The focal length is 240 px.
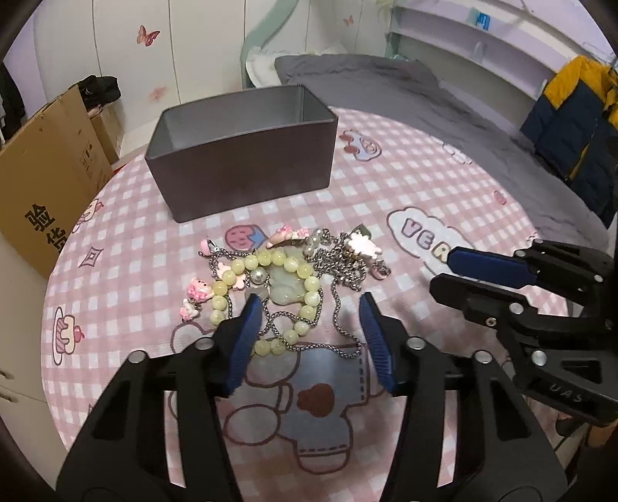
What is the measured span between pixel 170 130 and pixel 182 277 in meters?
0.14

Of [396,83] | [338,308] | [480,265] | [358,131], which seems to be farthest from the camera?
[396,83]

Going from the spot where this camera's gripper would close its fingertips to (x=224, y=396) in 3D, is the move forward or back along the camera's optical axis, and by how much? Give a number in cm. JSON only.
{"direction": "back", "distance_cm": 6.9}

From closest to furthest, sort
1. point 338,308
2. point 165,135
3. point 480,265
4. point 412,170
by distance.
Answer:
point 480,265 < point 338,308 < point 165,135 < point 412,170

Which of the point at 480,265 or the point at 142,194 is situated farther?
the point at 142,194

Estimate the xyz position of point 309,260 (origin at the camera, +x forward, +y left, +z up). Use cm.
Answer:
(16.4, 0.1, -1.5)

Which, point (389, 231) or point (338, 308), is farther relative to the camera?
point (389, 231)

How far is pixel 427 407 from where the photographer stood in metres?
0.04

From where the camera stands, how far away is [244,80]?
3.578 ft

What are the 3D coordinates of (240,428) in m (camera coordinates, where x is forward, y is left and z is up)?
(0.097, 0.039, -0.105)

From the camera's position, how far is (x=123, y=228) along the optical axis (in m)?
0.17

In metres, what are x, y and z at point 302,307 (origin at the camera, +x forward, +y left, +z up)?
(0.135, 0.005, -0.040)

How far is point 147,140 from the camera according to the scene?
32.59 inches

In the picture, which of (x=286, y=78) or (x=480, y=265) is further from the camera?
(x=286, y=78)

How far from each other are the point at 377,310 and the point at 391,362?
0.104 feet

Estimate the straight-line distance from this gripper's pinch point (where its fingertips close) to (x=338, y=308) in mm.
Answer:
25

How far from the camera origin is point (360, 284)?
0.16m

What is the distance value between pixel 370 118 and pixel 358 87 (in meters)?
0.80

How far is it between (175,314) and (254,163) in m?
0.12

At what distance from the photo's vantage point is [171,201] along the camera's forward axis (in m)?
0.16

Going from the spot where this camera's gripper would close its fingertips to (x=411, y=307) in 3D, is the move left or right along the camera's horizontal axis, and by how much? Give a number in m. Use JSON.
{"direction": "right", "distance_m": 0.068}

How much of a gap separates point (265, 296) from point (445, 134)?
87.5cm

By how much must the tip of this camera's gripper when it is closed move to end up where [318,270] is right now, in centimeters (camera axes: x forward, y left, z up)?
(3.0, -0.6, 1.3)

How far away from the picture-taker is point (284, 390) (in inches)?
4.46

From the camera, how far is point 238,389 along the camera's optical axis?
111 mm

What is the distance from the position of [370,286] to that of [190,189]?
14.6 cm

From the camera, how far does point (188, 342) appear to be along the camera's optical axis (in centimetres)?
12.4
